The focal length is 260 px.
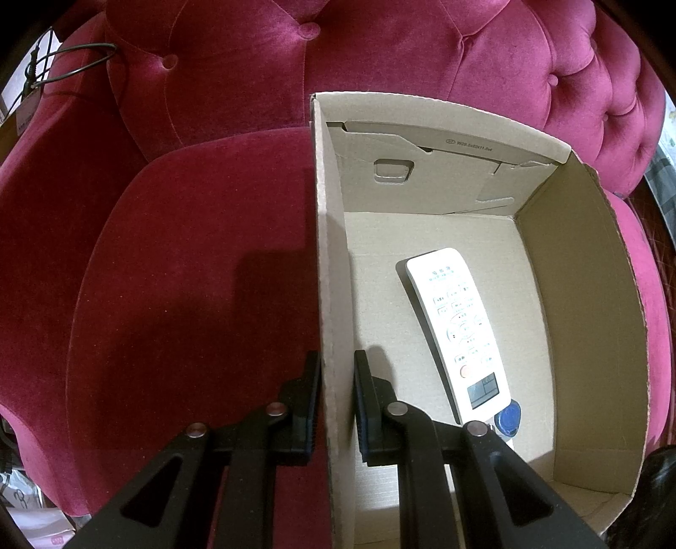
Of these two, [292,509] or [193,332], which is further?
[193,332]

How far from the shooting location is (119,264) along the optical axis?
0.212 meters

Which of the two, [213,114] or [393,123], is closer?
[393,123]

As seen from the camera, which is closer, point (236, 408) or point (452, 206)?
point (236, 408)

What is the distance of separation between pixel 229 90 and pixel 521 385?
0.446 metres

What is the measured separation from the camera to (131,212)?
0.796ft

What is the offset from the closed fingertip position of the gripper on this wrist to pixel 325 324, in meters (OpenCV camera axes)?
(-0.002, -0.025, -0.054)

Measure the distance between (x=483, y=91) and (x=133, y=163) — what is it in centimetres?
50.3

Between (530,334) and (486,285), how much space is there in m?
0.065

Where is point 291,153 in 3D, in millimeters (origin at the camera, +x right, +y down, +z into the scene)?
(-48, -159, 269)

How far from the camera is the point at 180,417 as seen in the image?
0.160 metres

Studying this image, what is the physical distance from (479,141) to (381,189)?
8.8 cm

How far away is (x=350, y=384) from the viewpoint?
9.3cm

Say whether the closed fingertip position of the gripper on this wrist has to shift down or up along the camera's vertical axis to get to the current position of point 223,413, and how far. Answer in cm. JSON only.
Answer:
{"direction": "down", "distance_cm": 5.4}

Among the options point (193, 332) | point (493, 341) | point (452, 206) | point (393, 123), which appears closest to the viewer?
point (393, 123)

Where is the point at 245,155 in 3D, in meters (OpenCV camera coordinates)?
(-0.105, -0.163, 0.270)

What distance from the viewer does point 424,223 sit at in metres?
0.221

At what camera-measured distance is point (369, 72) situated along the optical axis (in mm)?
224

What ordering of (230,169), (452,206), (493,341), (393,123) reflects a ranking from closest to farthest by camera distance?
(393,123) → (493,341) → (452,206) → (230,169)

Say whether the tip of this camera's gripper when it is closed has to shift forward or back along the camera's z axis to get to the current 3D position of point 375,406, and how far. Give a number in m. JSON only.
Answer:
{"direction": "back", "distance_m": 0.051}

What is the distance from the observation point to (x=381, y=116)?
0.130 meters

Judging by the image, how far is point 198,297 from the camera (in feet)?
0.651

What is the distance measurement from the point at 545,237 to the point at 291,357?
252 mm

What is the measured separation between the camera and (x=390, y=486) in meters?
0.147

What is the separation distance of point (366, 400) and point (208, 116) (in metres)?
0.372

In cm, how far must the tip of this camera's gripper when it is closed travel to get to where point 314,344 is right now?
5.6

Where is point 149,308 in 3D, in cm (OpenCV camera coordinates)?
(-16.6, 1.5, 19.4)
